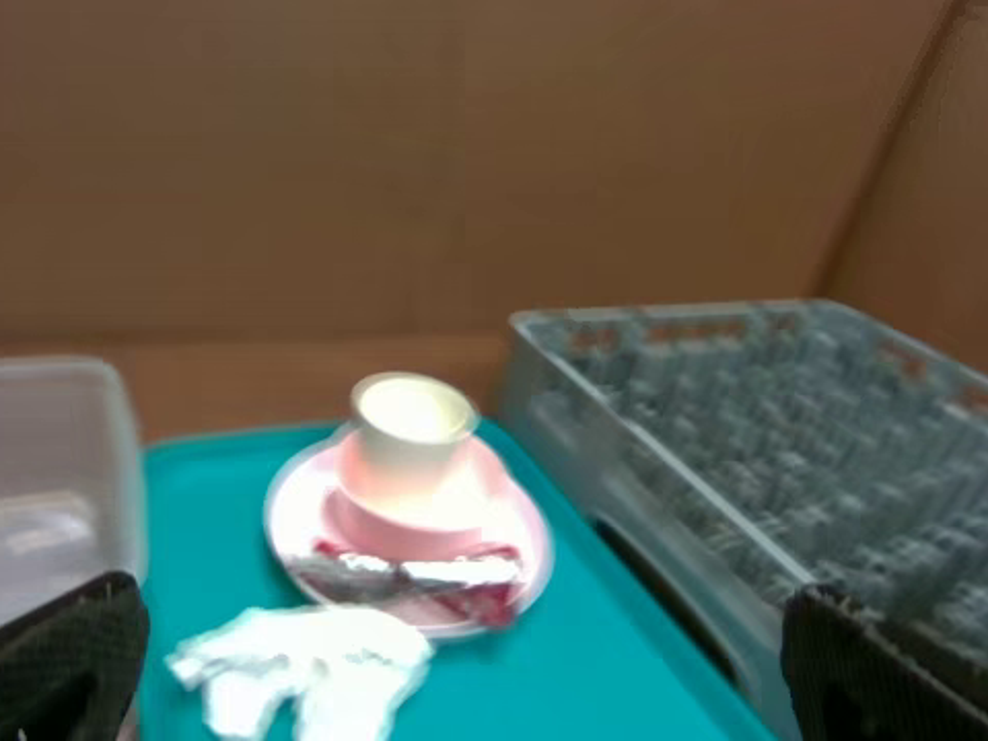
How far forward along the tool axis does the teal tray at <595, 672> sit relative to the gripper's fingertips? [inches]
About 8 in.
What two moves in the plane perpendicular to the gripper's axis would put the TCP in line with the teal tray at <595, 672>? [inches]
Right 3 in and down 10 in.
